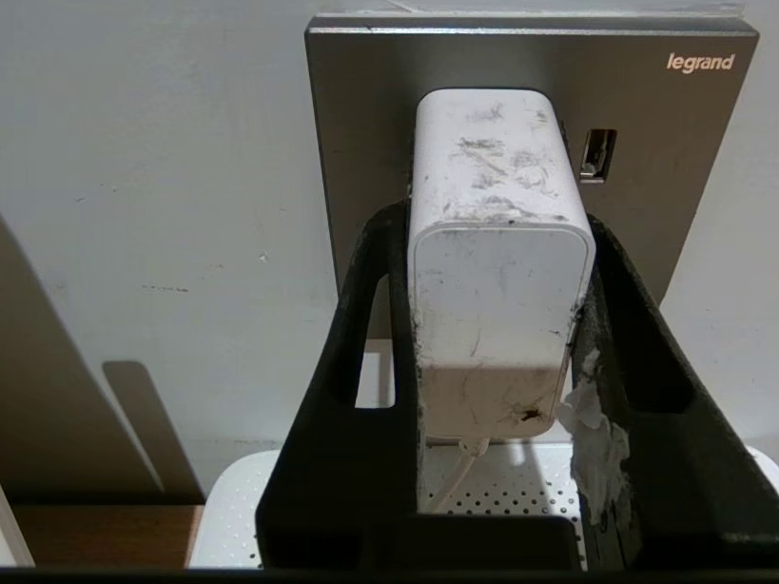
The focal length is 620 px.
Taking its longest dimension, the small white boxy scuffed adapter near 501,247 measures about three inches.
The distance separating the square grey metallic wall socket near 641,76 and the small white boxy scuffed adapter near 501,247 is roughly two inches.
